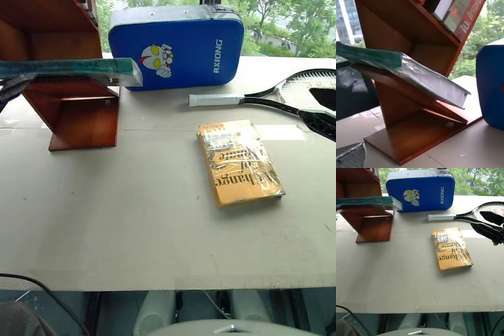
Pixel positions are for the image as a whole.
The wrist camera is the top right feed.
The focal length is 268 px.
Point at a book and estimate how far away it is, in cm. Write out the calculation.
Pixel: (419, 74)
Edges: (398, 76), (407, 55)
Size in pixels = √((407 − 398)² + (76 − 55)²) = 23 px
Real size ≈ 3.2 cm
Distance from the camera = focal length × real size / size in pixels = 268 × 3.2 / 23 = 37.3 cm
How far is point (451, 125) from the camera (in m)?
0.557
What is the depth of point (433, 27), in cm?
48.6
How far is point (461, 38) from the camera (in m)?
0.504
